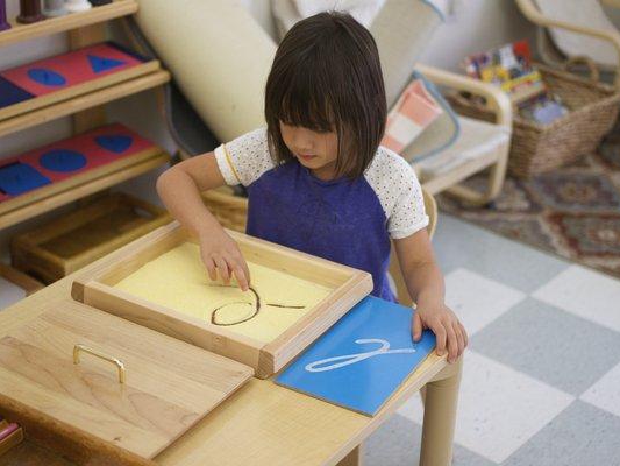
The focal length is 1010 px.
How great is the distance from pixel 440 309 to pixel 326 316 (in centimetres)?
18

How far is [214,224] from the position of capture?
1.66 meters

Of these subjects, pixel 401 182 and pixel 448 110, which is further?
pixel 448 110

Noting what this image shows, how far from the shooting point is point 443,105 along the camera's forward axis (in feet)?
9.71

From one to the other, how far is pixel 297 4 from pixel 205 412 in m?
1.92

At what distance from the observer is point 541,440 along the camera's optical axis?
2349mm

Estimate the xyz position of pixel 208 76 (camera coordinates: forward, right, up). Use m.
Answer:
(2.54, -0.25, 0.39)

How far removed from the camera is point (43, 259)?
2.53m

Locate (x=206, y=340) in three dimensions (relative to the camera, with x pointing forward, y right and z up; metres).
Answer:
(1.40, -0.14, -0.15)

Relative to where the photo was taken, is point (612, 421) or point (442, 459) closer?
point (442, 459)

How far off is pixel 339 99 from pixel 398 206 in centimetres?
27

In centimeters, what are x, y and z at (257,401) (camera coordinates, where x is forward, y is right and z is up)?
(131, -7, -22)

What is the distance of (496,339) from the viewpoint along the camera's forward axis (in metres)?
2.73

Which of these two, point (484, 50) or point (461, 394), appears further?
point (484, 50)

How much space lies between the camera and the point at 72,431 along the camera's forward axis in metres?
1.21

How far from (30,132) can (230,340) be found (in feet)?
4.73

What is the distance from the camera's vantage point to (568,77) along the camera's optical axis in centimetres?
386

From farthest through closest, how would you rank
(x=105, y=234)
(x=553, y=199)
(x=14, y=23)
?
(x=553, y=199) → (x=105, y=234) → (x=14, y=23)

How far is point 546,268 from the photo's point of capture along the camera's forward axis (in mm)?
3099

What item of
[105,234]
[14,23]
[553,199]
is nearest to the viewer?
[14,23]

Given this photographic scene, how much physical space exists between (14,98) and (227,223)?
563mm

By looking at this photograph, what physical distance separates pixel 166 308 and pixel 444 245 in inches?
74.4

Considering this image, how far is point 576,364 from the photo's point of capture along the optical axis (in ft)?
8.67
